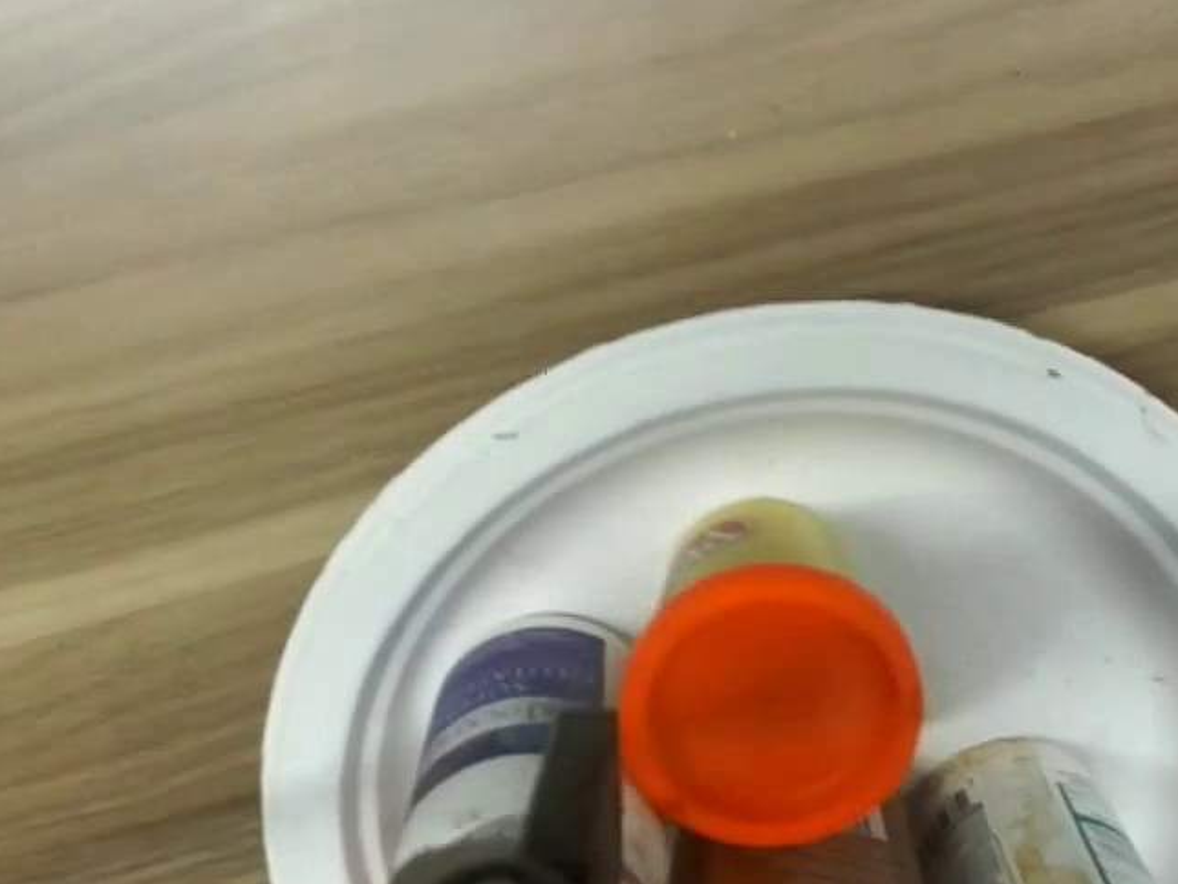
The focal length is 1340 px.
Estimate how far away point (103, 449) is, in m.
0.26
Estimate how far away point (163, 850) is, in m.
0.29
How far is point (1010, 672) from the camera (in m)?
0.28
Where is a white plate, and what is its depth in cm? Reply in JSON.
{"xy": [1078, 562], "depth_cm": 27.0}
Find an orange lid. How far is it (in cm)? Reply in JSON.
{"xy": [769, 696], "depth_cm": 22.3}
